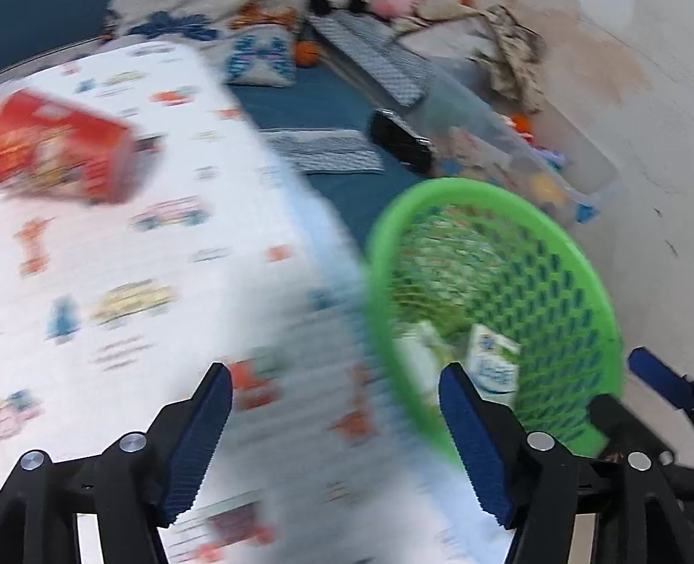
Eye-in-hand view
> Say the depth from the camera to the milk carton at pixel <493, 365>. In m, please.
0.379 metres
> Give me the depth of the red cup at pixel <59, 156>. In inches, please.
6.8 inches
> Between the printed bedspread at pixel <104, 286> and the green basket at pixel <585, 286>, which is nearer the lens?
the printed bedspread
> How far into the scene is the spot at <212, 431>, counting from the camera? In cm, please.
9.2 centimetres
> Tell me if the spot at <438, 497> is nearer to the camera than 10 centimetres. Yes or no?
no
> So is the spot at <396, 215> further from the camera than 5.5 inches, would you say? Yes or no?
yes
